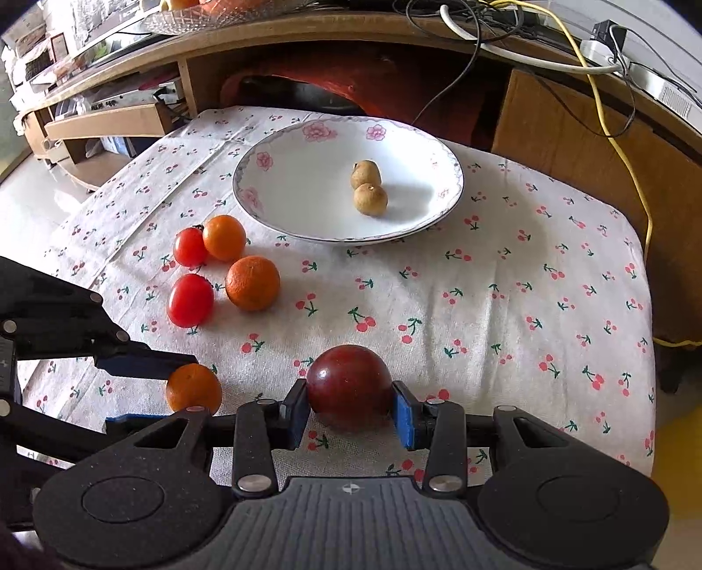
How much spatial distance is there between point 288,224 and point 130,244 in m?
0.151

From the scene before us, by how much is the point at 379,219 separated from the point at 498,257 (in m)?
0.094

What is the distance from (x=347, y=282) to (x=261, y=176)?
128 millimetres

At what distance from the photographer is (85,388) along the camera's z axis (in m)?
0.165

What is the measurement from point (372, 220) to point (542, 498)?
0.715ft

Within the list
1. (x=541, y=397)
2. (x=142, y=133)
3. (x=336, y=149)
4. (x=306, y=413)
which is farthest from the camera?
(x=142, y=133)

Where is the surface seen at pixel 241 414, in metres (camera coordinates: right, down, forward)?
(-0.034, 0.032, 0.092)

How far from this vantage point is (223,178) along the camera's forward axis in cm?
28.6

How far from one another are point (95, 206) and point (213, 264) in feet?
0.698

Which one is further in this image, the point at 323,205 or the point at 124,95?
the point at 124,95

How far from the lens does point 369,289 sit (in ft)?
0.694

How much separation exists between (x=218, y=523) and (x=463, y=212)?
0.867 feet

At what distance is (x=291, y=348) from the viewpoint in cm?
18.8

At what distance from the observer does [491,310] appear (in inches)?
7.79

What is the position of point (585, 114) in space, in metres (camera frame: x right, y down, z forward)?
(0.215, -0.181, 0.203)

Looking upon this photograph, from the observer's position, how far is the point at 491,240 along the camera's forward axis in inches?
9.17

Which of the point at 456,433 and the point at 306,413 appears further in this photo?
the point at 306,413

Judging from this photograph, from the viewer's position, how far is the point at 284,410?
4.18 inches

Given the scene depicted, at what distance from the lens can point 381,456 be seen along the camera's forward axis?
152 mm

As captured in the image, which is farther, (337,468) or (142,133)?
(142,133)

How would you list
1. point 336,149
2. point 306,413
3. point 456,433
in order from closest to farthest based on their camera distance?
point 456,433, point 306,413, point 336,149

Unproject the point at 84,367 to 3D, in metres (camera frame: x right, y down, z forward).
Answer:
(-0.194, 0.042, 0.173)

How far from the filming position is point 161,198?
0.270 meters
